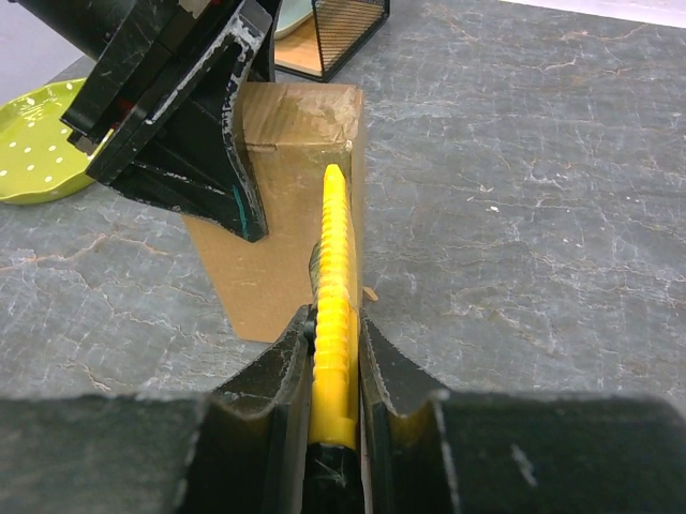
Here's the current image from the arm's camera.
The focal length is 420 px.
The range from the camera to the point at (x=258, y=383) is 8.6cm.
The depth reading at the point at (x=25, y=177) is 45.0cm.
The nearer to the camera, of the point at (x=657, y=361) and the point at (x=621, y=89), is the point at (x=657, y=361).
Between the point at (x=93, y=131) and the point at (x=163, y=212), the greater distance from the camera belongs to the point at (x=163, y=212).
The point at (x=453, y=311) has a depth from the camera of 32.8cm.
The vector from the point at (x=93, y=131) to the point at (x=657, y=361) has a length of 36.7cm.
